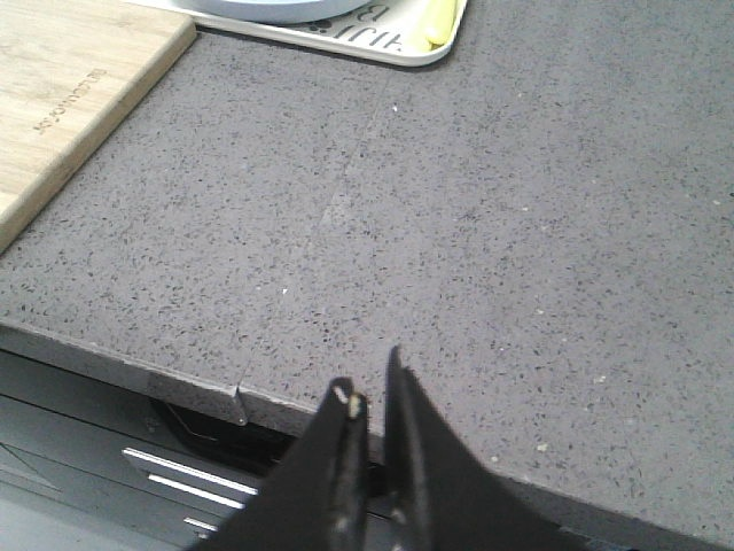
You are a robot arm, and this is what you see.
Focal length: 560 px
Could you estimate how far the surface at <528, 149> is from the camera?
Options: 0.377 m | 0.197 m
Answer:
0.377 m
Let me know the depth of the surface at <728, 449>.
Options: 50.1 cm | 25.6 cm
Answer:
25.6 cm
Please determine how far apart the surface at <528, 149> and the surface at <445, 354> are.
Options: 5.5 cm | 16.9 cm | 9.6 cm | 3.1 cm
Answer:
16.9 cm
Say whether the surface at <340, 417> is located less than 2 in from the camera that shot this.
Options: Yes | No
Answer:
No
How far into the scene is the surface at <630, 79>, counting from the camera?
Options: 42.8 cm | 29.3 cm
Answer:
42.8 cm
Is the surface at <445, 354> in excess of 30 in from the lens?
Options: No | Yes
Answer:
No
